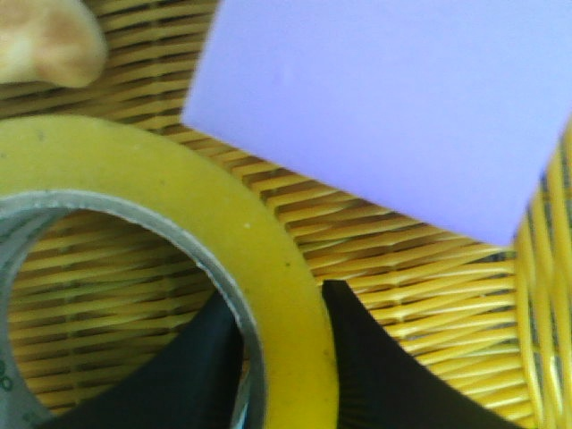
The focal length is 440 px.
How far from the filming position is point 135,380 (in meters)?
0.07

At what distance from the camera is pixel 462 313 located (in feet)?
0.45

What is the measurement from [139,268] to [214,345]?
0.07 meters

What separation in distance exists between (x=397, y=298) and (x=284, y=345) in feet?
0.22

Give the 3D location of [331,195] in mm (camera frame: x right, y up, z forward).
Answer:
(15, 3, 137)

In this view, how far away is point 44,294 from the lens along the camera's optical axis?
14.1 cm

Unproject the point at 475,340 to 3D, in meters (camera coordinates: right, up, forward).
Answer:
(0.060, -0.043, 0.138)

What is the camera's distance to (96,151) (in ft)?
0.26

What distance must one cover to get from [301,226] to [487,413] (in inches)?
3.24

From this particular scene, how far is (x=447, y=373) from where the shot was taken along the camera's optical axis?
0.14m

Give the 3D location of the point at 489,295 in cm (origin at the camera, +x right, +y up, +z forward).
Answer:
(6.4, -2.8, 13.7)

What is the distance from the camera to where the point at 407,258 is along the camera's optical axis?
138 mm

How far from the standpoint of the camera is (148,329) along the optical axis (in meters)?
0.14

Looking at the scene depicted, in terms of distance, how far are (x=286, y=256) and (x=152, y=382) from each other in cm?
3.1

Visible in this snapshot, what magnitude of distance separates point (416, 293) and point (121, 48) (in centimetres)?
11.8

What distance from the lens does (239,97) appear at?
8.1 centimetres

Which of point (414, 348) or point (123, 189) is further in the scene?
point (414, 348)

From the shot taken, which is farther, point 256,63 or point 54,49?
point 54,49

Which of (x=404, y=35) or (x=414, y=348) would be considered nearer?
(x=404, y=35)

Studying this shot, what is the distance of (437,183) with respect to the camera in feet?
0.26
